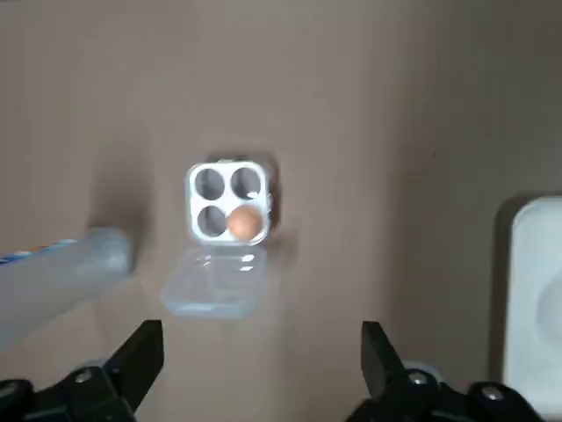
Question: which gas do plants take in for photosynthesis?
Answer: carbon dioxide

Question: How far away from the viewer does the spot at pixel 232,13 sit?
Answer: Roughly 41.8 cm from the viewpoint.

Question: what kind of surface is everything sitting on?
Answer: a plain, smooth brownish-grey surface

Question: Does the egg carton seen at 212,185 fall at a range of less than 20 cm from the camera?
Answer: nope

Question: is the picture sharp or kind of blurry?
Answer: a bit soft and blurry

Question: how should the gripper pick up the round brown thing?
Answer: grip it gently around its sides and lift it slowly, since it may be fragile.

